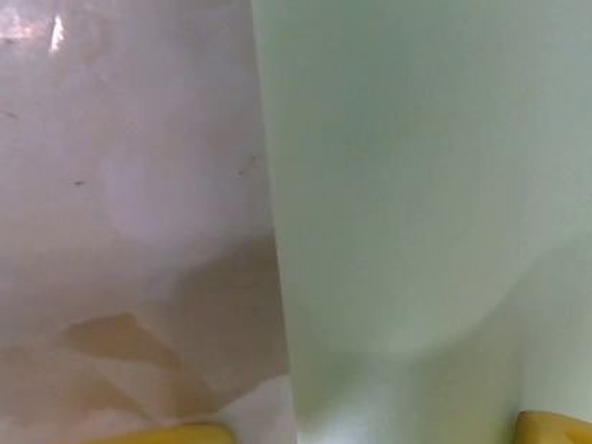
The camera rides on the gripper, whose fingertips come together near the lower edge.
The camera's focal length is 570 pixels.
Getting the TCP in line with the paper at (512, 127) takes 2 cm to the right and 5 cm up.
